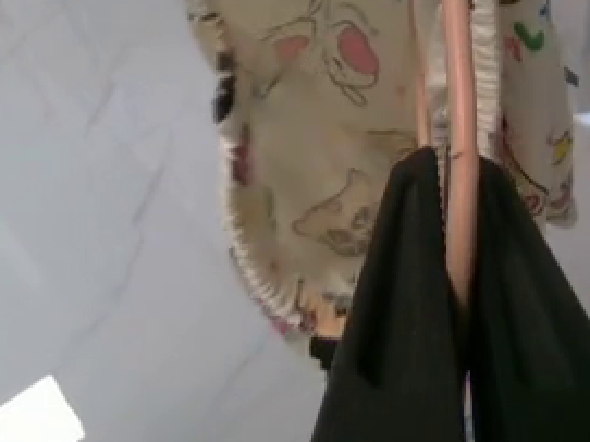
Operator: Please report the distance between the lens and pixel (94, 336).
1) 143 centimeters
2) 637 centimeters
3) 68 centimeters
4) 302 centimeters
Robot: 1) 143 centimeters
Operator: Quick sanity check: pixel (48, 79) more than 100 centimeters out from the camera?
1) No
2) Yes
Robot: 2) Yes
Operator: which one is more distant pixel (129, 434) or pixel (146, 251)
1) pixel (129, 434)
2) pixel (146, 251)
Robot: 2) pixel (146, 251)
